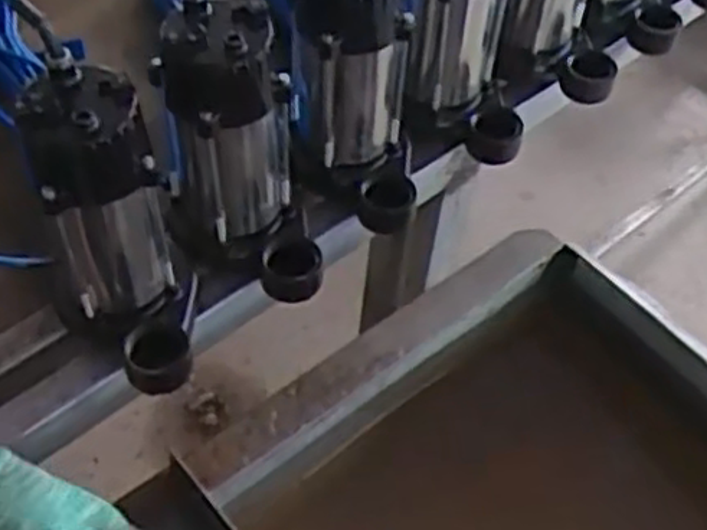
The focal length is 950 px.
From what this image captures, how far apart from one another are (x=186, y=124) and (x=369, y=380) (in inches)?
10.52

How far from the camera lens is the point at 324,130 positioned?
0.906 meters

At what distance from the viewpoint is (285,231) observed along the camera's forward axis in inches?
34.34

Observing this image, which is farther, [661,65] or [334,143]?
[661,65]

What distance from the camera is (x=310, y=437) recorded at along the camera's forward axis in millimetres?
816

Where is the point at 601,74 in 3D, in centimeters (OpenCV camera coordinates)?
(26.8, -20.6, 104.0)

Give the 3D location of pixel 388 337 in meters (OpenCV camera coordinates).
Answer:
(0.031, 0.065, 0.853)

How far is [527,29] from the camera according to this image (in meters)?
1.049

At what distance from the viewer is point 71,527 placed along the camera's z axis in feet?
1.978

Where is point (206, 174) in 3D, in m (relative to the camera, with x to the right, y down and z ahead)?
(-0.125, -0.077, 0.810)

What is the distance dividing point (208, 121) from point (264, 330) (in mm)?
1082

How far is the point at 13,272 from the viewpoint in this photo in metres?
0.841

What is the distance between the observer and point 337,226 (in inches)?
37.58

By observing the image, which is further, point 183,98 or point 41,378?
point 41,378

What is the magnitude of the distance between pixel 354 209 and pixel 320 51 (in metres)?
0.168

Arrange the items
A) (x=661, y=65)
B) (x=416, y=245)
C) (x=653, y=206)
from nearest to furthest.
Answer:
(x=416, y=245)
(x=653, y=206)
(x=661, y=65)

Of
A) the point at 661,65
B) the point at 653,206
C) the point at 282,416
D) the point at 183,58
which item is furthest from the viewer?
the point at 661,65

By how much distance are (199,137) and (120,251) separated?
0.408 ft

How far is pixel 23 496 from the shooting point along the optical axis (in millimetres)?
600

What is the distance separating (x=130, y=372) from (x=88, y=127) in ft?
0.698

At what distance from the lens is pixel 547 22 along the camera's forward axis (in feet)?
3.413

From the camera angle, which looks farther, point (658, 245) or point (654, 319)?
point (658, 245)

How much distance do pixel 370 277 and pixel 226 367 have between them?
0.723 meters
